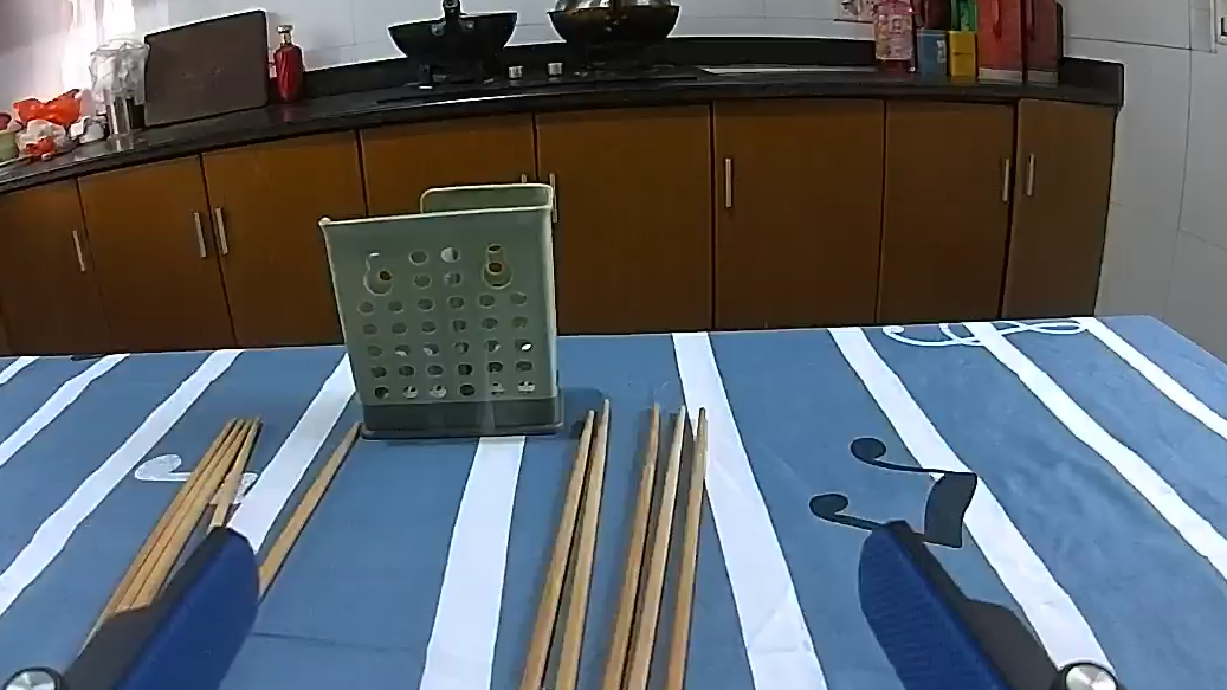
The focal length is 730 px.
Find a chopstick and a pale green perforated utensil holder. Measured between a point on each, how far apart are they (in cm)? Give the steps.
Chopstick: at (698, 466), depth ≈ 39.0 cm
Pale green perforated utensil holder: at (449, 295), depth ≈ 40.9 cm
Gap in the image plane ≈ 16.8 cm
Depth gap = 40.9 − 39.0 = 1.9 cm
Total distance = √(gap in the image plane² + depth gap²) = √(16.8² + 1.9²) = 16.9 cm
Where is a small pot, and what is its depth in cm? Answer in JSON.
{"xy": [620, 12], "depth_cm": 155.4}
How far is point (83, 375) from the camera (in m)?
0.554
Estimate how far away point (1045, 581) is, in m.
0.273
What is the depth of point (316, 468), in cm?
41.8
